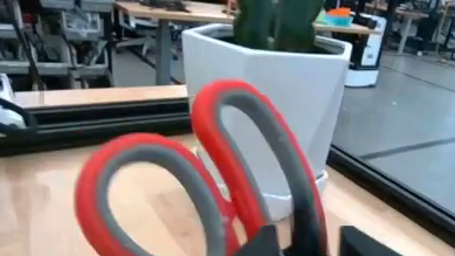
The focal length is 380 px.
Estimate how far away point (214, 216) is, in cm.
10.9
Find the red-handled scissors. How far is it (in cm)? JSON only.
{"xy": [198, 186], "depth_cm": 10.8}
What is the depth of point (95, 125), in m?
0.393
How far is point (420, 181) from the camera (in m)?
2.254
